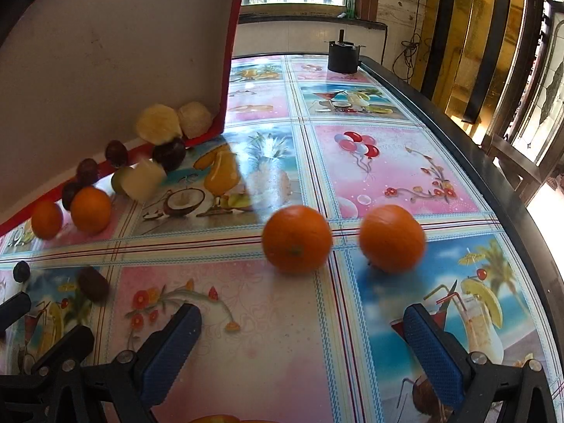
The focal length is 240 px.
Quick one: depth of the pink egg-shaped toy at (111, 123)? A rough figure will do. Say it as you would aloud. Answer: Not in this picture.
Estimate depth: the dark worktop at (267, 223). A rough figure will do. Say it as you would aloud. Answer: Can't see any dark worktop.
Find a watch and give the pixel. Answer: Can't see any watch.
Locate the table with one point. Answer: (265, 357)
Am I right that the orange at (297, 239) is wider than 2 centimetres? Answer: Yes.
